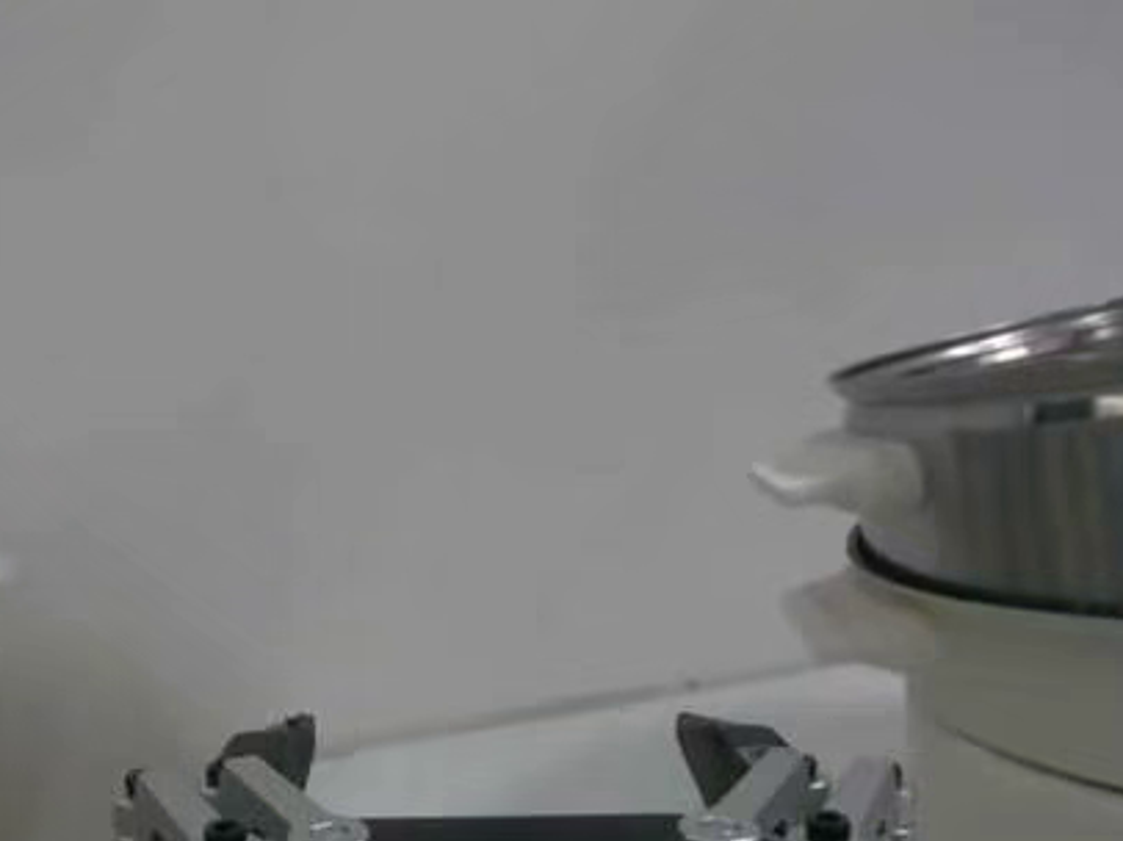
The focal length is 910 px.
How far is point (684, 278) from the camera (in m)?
0.62
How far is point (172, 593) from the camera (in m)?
0.71
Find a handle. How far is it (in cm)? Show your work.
Pixel: (845, 471)
Opposite edges: (768, 462), (922, 484)
Size in the image = √((922 − 768)² + (484 − 462)²) = 156 px
Real size ≈ 5.5 cm
Distance = focal length × real size ÷ size in the image = 910 × 5.5 ÷ 156 = 32.1 cm
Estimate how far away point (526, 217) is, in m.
0.63
